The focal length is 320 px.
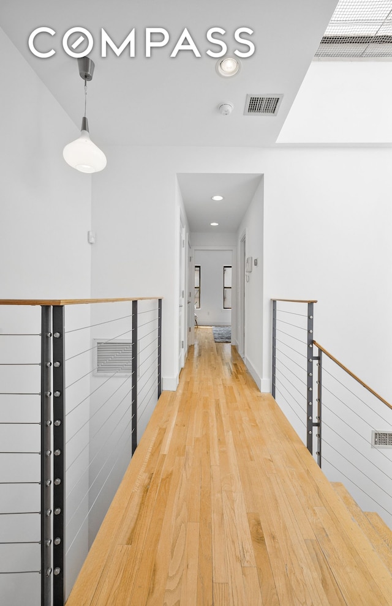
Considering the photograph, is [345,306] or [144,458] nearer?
[144,458]

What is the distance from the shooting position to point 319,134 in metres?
3.27

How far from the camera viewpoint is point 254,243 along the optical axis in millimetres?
4133

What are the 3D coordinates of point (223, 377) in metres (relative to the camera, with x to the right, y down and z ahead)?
(0.35, 0.96, 4.07)

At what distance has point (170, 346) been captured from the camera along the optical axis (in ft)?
11.5

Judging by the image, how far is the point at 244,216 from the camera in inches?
206

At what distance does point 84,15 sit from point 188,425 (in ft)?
9.35

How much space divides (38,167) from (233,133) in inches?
72.6

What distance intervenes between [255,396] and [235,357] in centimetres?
223

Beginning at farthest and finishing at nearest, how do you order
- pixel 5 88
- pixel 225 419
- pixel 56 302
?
pixel 225 419
pixel 5 88
pixel 56 302

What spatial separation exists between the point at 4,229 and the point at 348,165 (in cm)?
332

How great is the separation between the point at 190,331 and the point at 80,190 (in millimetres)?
4092

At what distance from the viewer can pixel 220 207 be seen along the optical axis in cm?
484

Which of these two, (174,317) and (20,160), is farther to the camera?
(174,317)

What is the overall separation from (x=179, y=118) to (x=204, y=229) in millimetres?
3576

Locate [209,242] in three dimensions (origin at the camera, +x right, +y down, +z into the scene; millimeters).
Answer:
(284, -1314, 6844)

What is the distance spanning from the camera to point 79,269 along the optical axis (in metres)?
3.21

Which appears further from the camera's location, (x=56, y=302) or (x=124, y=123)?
(x=124, y=123)

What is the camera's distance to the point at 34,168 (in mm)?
2365

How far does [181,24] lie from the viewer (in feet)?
6.30

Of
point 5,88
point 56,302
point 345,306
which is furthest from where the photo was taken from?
point 345,306

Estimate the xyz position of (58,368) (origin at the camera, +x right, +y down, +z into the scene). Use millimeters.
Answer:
(-493, 236, 1138)

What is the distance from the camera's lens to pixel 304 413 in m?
3.48
